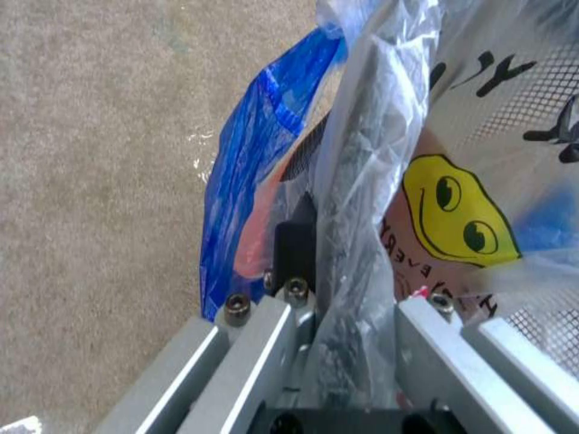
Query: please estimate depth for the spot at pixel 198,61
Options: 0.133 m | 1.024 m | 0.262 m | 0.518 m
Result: 0.518 m
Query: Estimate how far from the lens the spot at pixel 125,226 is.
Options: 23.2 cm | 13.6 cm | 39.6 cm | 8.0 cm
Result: 39.6 cm
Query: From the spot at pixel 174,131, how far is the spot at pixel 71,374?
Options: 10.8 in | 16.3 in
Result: 10.8 in
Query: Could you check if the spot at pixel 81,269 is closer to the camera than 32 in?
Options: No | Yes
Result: Yes
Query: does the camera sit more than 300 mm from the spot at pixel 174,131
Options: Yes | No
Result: Yes
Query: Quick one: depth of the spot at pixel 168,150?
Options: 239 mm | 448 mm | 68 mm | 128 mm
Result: 448 mm
